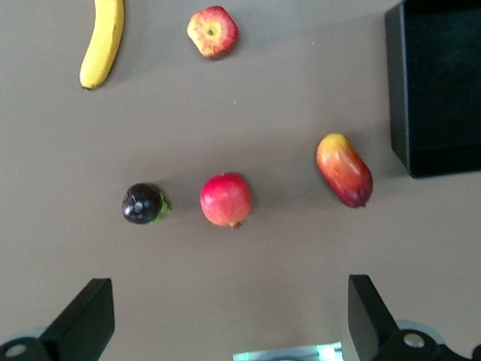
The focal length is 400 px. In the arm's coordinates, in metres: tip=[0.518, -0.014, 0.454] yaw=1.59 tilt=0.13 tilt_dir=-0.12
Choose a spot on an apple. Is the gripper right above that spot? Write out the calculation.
Apple: pixel (213, 33)
Going straight down, the gripper lands at: (257, 109)
Error right in the picture ≈ -0.056 m
Error up in the picture ≈ 0.112 m
Picture right, in the arm's axes = (cos(yaw), sin(yaw)) = (cos(1.59), sin(1.59)) = (-0.019, 1.000)
Picture up, in the arm's axes = (-sin(yaw), cos(yaw)) = (-1.000, -0.019)
Move = error right × picture right + error up × picture up = -0.056 × (-0.019, 1.000) + 0.112 × (-1.000, -0.019) = (-0.111, -0.058) m
Target = tip + move = (0.518, -0.014) + (-0.111, -0.058) = (0.407, -0.072) m
Length of the move = √((-0.111)² + (-0.058)²) = 0.125 m
Lined up (within 0.02 m)? 0.125 ≥ 0.02, so no
